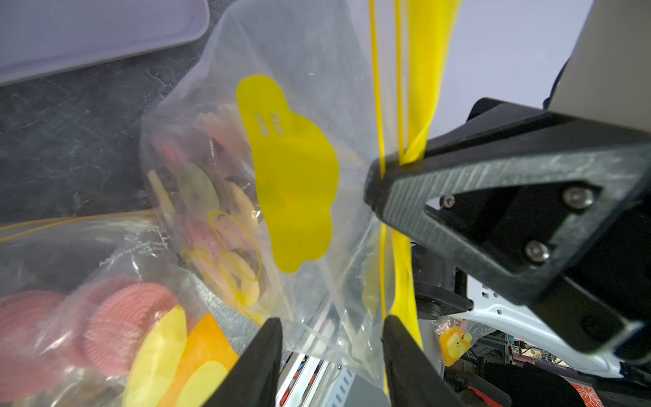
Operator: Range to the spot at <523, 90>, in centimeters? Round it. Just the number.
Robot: 40
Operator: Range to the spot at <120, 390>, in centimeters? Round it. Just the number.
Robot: 12
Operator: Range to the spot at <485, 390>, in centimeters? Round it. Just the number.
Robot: 63
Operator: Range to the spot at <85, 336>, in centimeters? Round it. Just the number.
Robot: 11
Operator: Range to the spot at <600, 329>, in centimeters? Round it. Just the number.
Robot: 7
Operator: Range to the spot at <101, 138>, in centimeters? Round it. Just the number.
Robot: 15
